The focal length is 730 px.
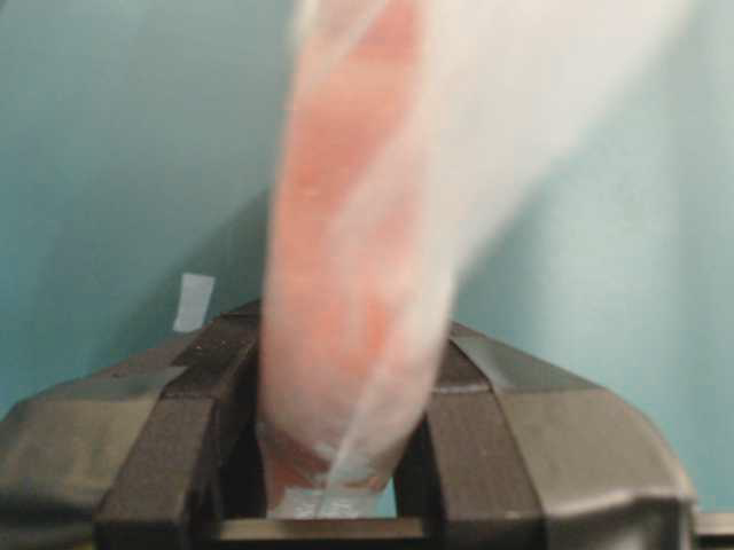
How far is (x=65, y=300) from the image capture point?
181 millimetres

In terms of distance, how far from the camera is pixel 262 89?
20.7 centimetres

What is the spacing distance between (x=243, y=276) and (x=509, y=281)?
0.071m

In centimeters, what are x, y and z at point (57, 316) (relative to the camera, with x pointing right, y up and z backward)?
(-7.3, -1.2, -17.9)

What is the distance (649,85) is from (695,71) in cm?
1.8

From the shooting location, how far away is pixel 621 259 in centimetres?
20.0

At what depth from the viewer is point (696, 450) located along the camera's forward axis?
0.185 meters

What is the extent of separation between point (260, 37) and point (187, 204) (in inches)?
2.22

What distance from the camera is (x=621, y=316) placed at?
19.5 centimetres

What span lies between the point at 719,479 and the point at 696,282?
52mm

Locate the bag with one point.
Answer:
(357, 229)

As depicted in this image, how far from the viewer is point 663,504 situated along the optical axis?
67 mm

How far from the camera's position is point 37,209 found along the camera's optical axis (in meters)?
0.187

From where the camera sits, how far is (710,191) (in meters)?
0.210

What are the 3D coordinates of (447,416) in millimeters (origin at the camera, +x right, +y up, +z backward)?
(10, -16, -80)
